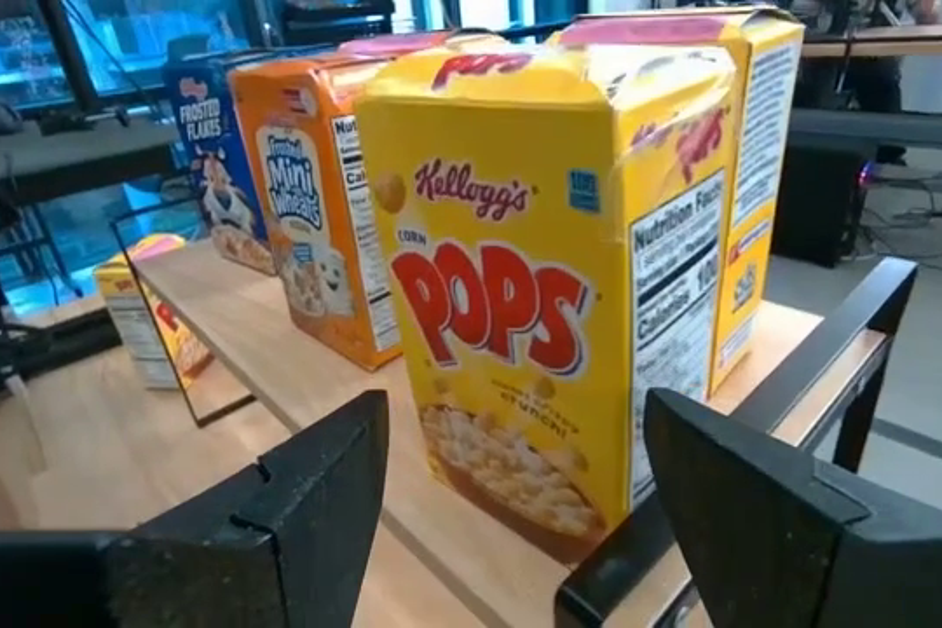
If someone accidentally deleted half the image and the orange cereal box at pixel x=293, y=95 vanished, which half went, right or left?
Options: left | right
left

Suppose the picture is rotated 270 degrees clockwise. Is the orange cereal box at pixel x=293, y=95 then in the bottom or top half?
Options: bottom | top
bottom

